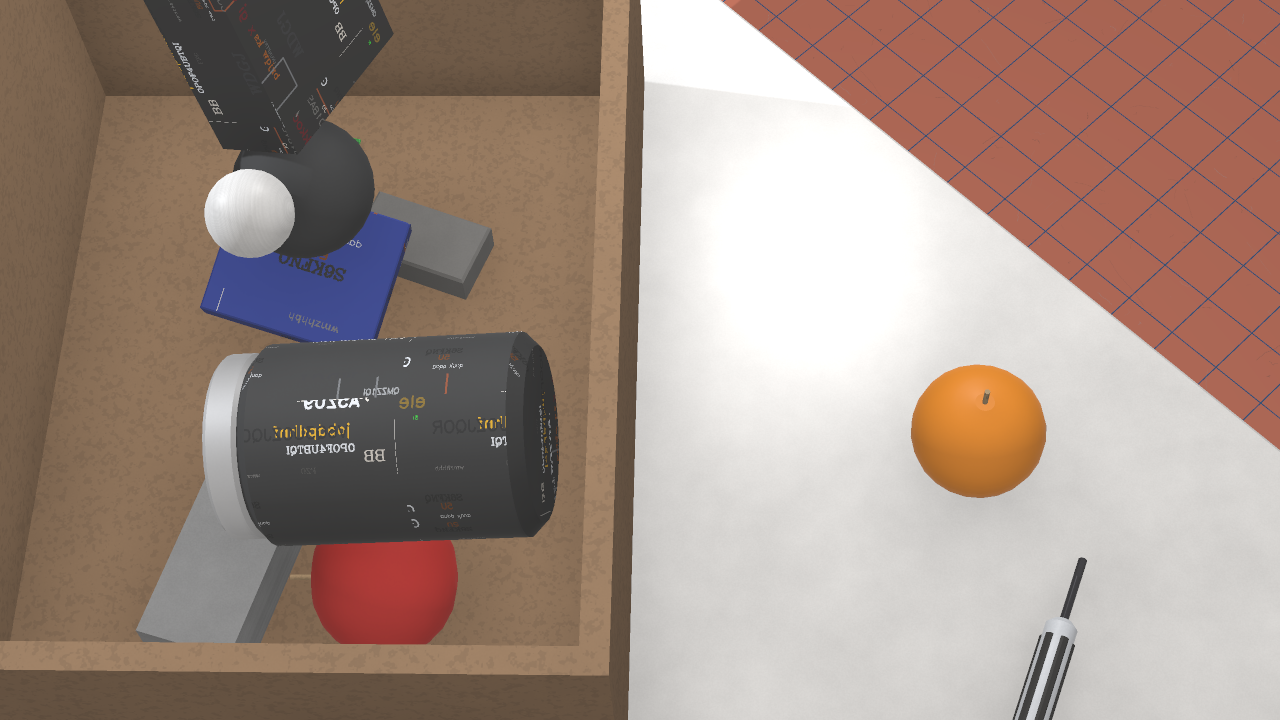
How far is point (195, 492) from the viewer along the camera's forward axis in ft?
3.379

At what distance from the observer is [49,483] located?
3.394 ft

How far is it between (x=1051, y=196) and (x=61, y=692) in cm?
121.8

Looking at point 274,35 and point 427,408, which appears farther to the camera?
point 274,35

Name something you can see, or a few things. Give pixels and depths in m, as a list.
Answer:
- jar [383, 440]: 0.873 m

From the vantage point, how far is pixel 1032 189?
1.869 m

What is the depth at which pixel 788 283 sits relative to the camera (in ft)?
3.543

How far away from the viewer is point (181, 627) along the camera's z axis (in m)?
0.960

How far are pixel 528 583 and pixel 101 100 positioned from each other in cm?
36.4

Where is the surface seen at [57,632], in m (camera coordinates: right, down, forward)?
(-0.271, 0.127, 0.997)

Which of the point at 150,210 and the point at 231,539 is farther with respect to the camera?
the point at 150,210

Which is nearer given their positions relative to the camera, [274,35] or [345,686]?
[345,686]

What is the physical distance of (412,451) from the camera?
0.872 metres

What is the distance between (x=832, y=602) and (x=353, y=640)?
22.2cm

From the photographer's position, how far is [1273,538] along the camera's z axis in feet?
3.294

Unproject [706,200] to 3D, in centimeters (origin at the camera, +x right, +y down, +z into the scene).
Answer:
(3.4, -8.2, 110.6)

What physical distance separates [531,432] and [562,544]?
137mm

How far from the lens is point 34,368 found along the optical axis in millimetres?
1029
